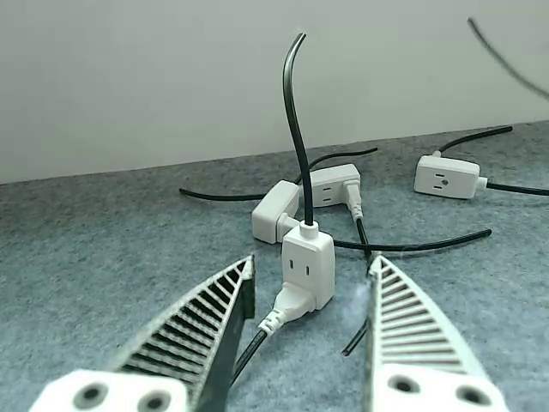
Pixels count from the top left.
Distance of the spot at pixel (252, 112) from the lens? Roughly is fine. Approximately 43 cm.
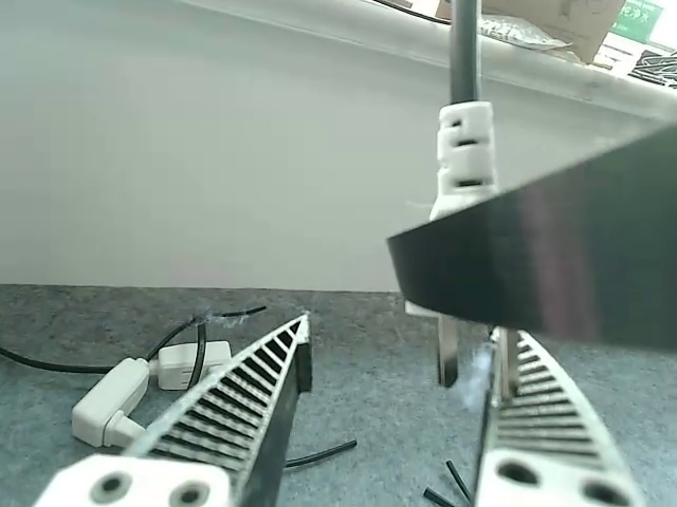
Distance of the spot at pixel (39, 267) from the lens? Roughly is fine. Approximately 40 cm.
